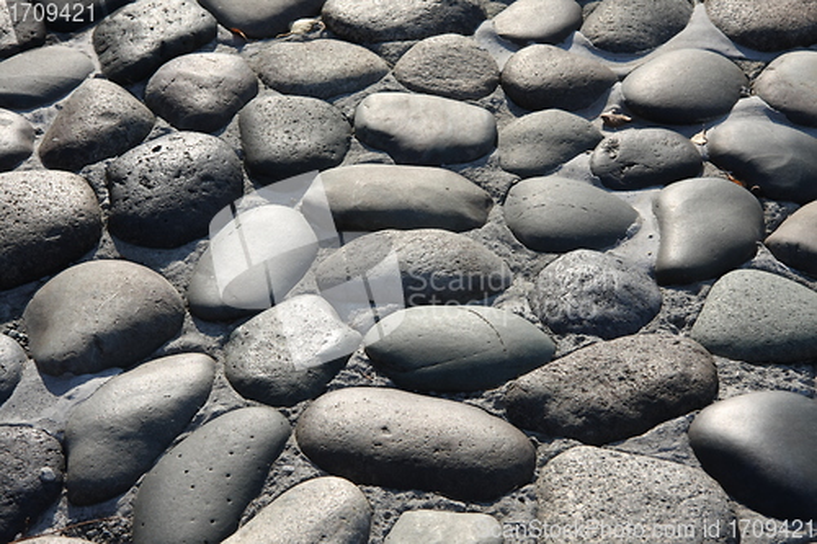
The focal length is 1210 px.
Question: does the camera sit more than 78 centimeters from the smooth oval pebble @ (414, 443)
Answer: yes

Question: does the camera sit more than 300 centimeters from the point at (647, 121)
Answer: no

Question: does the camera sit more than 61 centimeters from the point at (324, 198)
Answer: yes

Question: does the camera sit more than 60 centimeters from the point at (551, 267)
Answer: yes

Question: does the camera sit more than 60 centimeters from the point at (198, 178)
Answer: yes

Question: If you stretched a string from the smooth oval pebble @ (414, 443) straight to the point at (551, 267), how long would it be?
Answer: approximately 239 millimeters

